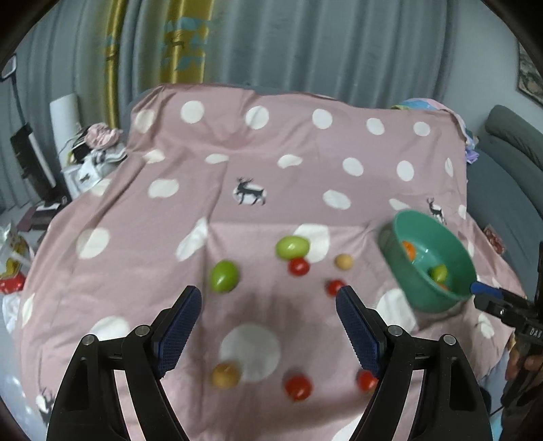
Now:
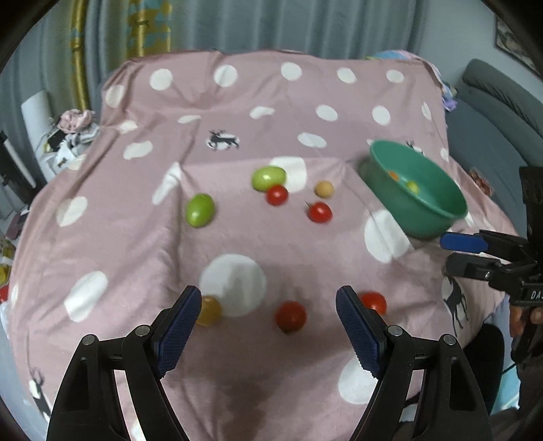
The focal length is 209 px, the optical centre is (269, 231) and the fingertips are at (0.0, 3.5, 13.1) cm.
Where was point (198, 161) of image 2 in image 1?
[225, 219]
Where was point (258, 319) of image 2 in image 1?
[269, 386]
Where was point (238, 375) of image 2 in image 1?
[247, 431]
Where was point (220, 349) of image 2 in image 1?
[233, 409]
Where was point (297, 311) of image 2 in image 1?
[304, 382]
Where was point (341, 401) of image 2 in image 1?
out of view
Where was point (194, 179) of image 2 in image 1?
[221, 240]
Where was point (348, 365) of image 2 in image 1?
[341, 430]
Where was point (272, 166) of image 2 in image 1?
[297, 235]
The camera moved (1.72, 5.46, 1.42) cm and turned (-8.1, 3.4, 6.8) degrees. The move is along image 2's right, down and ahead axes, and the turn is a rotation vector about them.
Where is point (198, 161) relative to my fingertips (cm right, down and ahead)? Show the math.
Same point in image 1: (225, 219)
Lens distortion: too large to triangulate
Depth ≈ 31.7 cm
Right of the camera ≈ -11.8 cm
Down from the camera ≈ -11.5 cm
From the fingertips = (right, down, depth) − fingertips = (-11.8, -11.5, 31.7) − (0.0, 3.5, 13.1) = (-11.8, -15.0, 18.6) cm
If I closed now, would that point be between the fingertips? no
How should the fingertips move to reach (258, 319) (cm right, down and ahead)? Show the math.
Same point in image 1: (269, 386)
Lens distortion: too large to triangulate
Depth ≈ 18.4 cm
Right of the camera ≈ -1.0 cm
Down from the camera ≈ 8.2 cm
From the fingertips = (right, down, depth) − fingertips = (-1.0, 8.2, 18.4) − (0.0, 3.5, 13.1) = (-1.0, 4.7, 5.3) cm
If I closed now, would that point be between the fingertips? no
